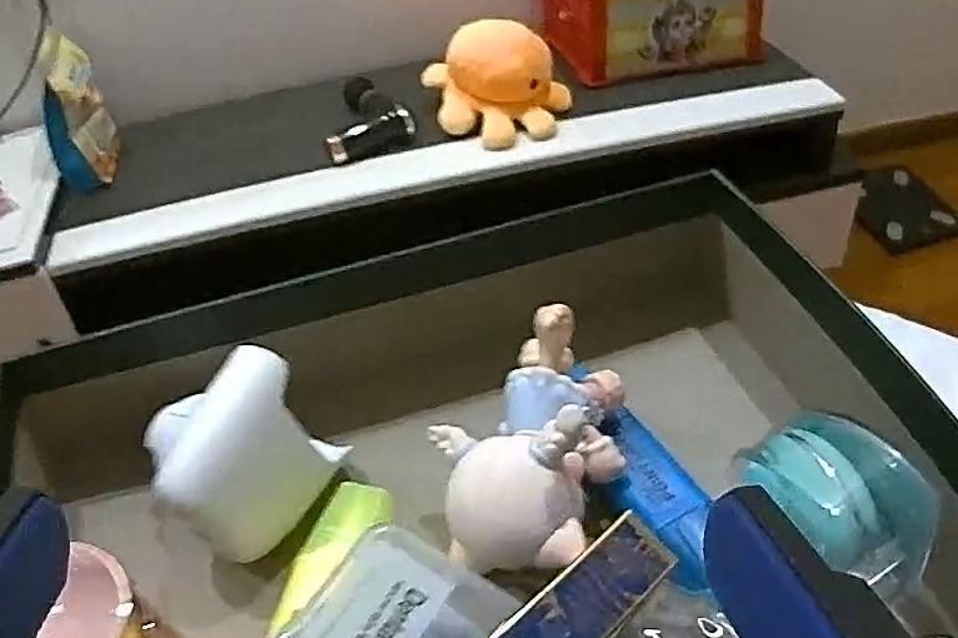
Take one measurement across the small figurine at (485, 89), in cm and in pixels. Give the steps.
Physical size ~ 16.2 cm
Opposite edges: (439, 108), (550, 63)
Size in pixels = sqrt((550 - 439)**2 + (108 - 63)**2) = 120 px
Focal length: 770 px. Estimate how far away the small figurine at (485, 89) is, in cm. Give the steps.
Depth = focal length * physical size / size in pixels = 770 * 16.2 / 120 = 104.0 cm
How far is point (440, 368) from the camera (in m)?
0.277
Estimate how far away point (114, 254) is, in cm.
93.3
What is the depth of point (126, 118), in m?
1.218
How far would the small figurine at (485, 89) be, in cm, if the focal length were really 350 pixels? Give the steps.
Depth = focal length * physical size / size in pixels = 350 * 16.2 / 120 = 47.2 cm
